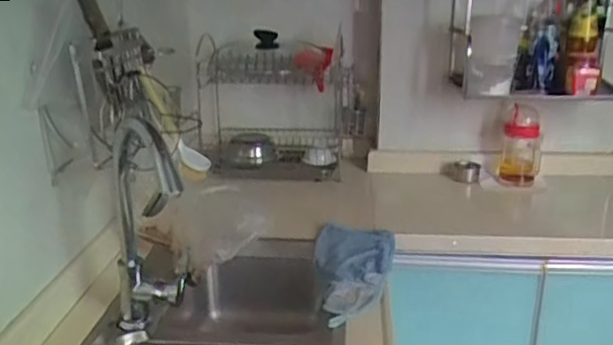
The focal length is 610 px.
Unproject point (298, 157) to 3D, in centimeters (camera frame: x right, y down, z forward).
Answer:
(-2.1, -4.1, 169.5)

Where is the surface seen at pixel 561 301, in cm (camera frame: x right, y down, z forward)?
(58.7, 29.7, 140.5)

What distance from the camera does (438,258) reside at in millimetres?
1367

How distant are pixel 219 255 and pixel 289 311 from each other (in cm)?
19.1

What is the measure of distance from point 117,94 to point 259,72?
0.701 metres

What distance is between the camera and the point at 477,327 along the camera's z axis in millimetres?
1480

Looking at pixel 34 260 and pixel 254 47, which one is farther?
pixel 254 47

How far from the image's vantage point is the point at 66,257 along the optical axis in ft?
3.432

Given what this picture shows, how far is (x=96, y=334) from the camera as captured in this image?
1002 mm

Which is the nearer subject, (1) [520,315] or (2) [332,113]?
(1) [520,315]

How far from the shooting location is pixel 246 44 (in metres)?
1.591

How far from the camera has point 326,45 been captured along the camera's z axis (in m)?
1.606

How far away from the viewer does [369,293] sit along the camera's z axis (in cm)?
105.4

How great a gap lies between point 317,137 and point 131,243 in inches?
39.21

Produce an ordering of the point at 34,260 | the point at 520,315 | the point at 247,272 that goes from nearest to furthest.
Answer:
the point at 34,260, the point at 247,272, the point at 520,315

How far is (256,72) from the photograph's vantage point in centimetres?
160.1

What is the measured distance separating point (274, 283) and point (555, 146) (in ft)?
2.994

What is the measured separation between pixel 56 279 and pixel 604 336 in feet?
4.022

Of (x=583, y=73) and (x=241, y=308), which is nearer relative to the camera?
(x=241, y=308)

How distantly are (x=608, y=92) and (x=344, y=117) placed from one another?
0.694m

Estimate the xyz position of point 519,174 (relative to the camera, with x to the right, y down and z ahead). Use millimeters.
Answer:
(596, 6, 1703)

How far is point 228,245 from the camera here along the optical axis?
1.267 m

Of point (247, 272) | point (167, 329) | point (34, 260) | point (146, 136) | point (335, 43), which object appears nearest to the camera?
point (146, 136)
